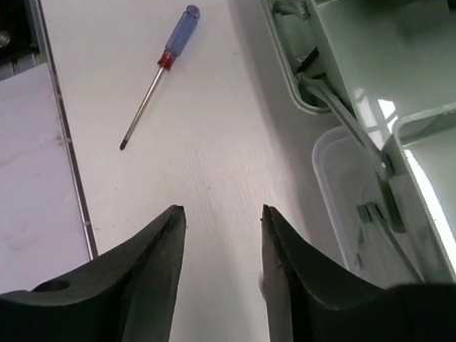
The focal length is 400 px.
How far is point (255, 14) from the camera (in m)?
0.421
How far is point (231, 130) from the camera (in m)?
0.408
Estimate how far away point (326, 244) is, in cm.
37.8
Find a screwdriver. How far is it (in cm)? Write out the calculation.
Pixel: (186, 24)
Edges: (120, 147), (196, 7)
Size in the image = √((196 - 120)² + (147 - 7)²) = 159 px
Physical size ≈ 17.1 cm
Distance from the camera = focal length × physical size / size in the image = 400 × 17.1 / 159 = 43.0 cm
